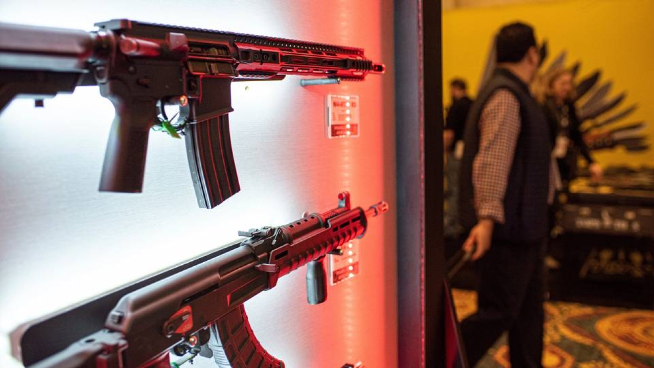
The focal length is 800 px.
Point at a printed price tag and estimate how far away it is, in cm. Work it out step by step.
Position in the image: (345, 263)
Edge pixels: (332, 284), (357, 241)
Size in pixels = sqrt((357 - 332)^2 + (284 - 241)^2) = 50 px
True size ≈ 8.9 cm
Distance = focal length * true size / size in pixels = 800 * 8.9 / 50 = 142.4 cm
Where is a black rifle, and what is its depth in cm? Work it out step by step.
Position in the image: (213, 299)
Edge pixels: (30, 367), (386, 210)
Size in pixels = sqrt((386 - 30)^2 + (367 - 210)^2) = 389 px
True size ≈ 50.1 cm
Distance = focal length * true size / size in pixels = 800 * 50.1 / 389 = 103.0 cm
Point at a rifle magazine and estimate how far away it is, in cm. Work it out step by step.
Position in the image: (211, 161)
Edge pixels: (207, 119), (216, 205)
Size in pixels = sqrt((216 - 207)^2 + (205 - 119)^2) = 86 px
True size ≈ 11.3 cm
Distance = focal length * true size / size in pixels = 800 * 11.3 / 86 = 105.1 cm
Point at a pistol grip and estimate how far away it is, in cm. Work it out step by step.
Position in the image: (127, 145)
Edge pixels: (118, 191), (137, 99)
Size in pixels = sqrt((137 - 118)^2 + (191 - 99)^2) = 94 px
True size ≈ 11.0 cm
Distance = focal length * true size / size in pixels = 800 * 11.0 / 94 = 93.6 cm
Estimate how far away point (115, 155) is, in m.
0.930
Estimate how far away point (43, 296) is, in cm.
94.8
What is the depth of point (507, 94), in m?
1.876
